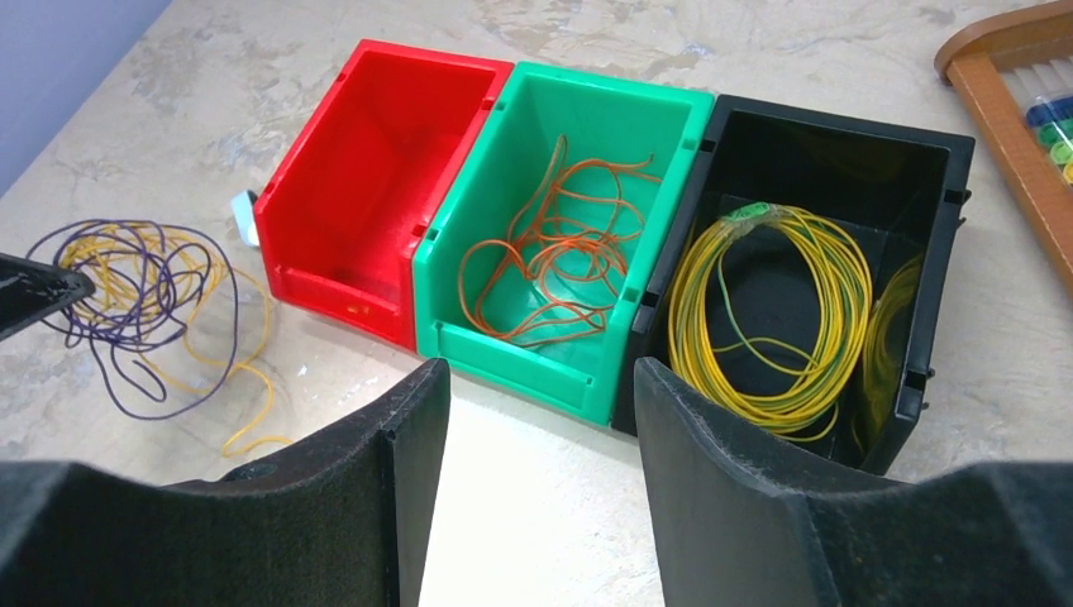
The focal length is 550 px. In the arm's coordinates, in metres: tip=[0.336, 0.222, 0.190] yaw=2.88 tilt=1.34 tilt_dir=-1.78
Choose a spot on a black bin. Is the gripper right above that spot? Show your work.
Black bin: at (835, 120)
Going straight down, the gripper lands at: (616, 471)
Gap right in the picture ≈ 0.127 m
Gap up in the picture ≈ 0.151 m
Picture right, in the arm's axes = (cos(yaw), sin(yaw)) = (cos(2.88), sin(2.88)) = (-0.966, 0.259)
Picture up, in the arm's axes = (-sin(yaw), cos(yaw)) = (-0.259, -0.966)
Move = gap right × picture right + gap up × picture up = 0.127 × (-0.966, 0.259) + 0.151 × (-0.259, -0.966) = (-0.162, -0.113) m
Goal = tip + move = (0.336, 0.222) + (-0.162, -0.113) = (0.174, 0.109) m
Length of the move = √((-0.162)² + (-0.113)²) = 0.198 m
Lined up (within 0.02 m)? 0.198 ≥ 0.02, so no
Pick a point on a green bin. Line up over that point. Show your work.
Green bin: at (607, 91)
Going straight down, the gripper lands at: (616, 471)
Gap right in the picture ≈ 0.016 m
Gap up in the picture ≈ 0.193 m
Picture right, in the arm's axes = (cos(yaw), sin(yaw)) = (cos(2.88), sin(2.88)) = (-0.966, 0.259)
Picture up, in the arm's axes = (-sin(yaw), cos(yaw)) = (-0.259, -0.966)
Move = gap right × picture right + gap up × picture up = 0.016 × (-0.966, 0.259) + 0.193 × (-0.259, -0.966) = (-0.065, -0.182) m
Goal = tip + move = (0.336, 0.222) + (-0.065, -0.182) = (0.271, 0.040) m
Length of the move = √((-0.065)² + (-0.182)²) = 0.193 m
Lined up before the move (within 0.02 m)? 0.193 ≥ 0.02, so no
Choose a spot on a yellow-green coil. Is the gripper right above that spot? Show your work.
Yellow-green coil: at (772, 316)
Going straight down, the gripper lands at: (616, 471)
Gap right in the picture ≈ 0.095 m
Gap up in the picture ≈ 0.082 m
Picture right, in the arm's axes = (cos(yaw), sin(yaw)) = (cos(2.88), sin(2.88)) = (-0.966, 0.259)
Picture up, in the arm's axes = (-sin(yaw), cos(yaw)) = (-0.259, -0.966)
Move = gap right × picture right + gap up × picture up = 0.095 × (-0.966, 0.259) + 0.082 × (-0.259, -0.966) = (-0.113, -0.055) m
Goal = tip + move = (0.336, 0.222) + (-0.113, -0.055) = (0.223, 0.167) m
Length of the move = √((-0.113)² + (-0.055)²) = 0.126 m
Lined up (within 0.02 m)? 0.126 ≥ 0.02, so no
